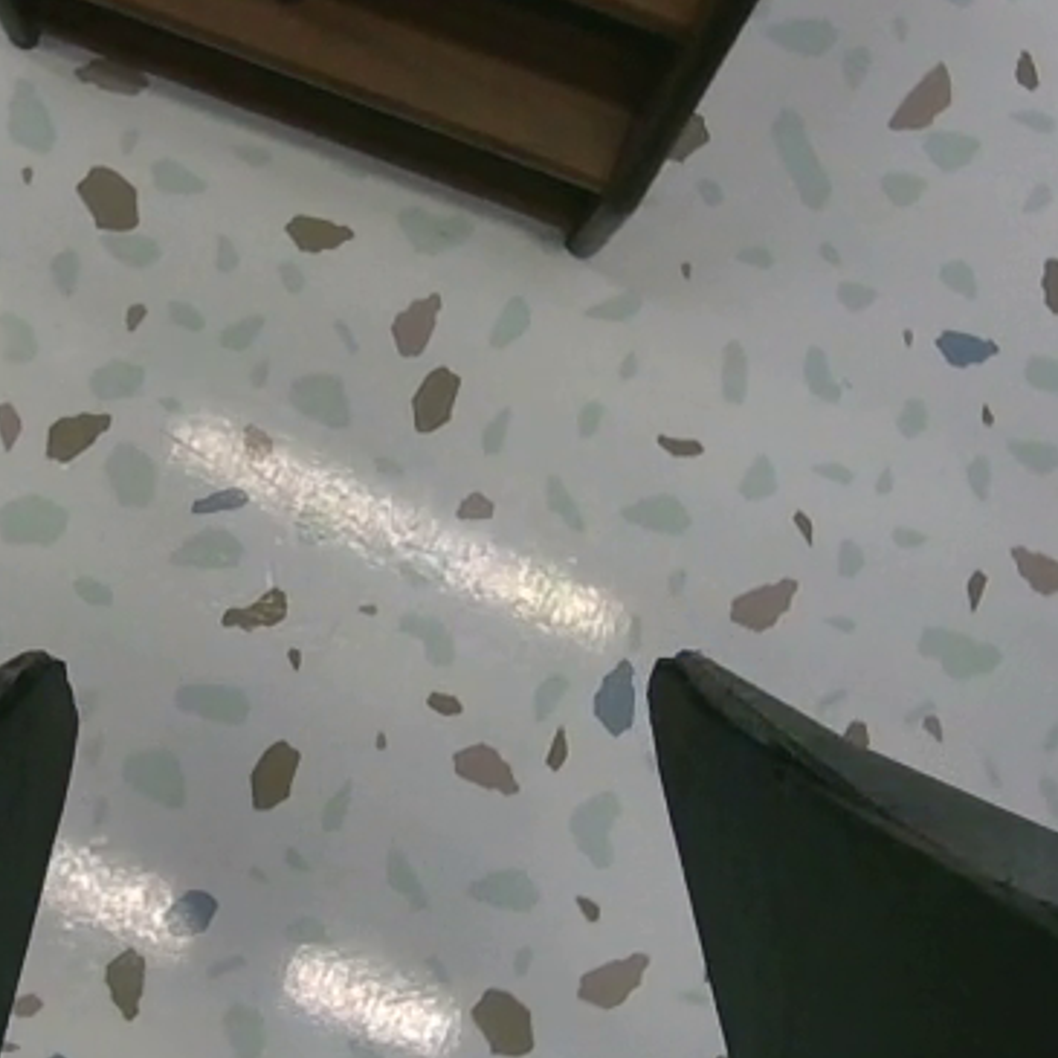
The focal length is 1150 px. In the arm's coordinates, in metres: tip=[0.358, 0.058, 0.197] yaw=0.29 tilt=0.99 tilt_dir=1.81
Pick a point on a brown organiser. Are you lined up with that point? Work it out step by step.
Brown organiser: pixel (502, 10)
Spot straight below the gripper: (317, 668)
Offset right in the image ~ 0.047 m
Offset up in the image ~ 0.172 m
Image right, in the arm's axes = (cos(yaw), sin(yaw)) = (cos(0.29), sin(0.29)) = (0.958, 0.286)
Image up, in the arm's axes = (-sin(yaw), cos(yaw)) = (-0.286, 0.958)
Move = offset right * image right + offset up * image up = 0.047 * (0.958, 0.286) + 0.172 * (-0.286, 0.958) = (-0.004, 0.178) m
Goal = tip + move = (0.358, 0.058) + (-0.004, 0.178) = (0.354, 0.236) m
Distance to move = sqrt((-0.004)**2 + 0.178**2) = 0.178 m
Lined up (within 0.02 m)? 0.178 >= 0.02, so no
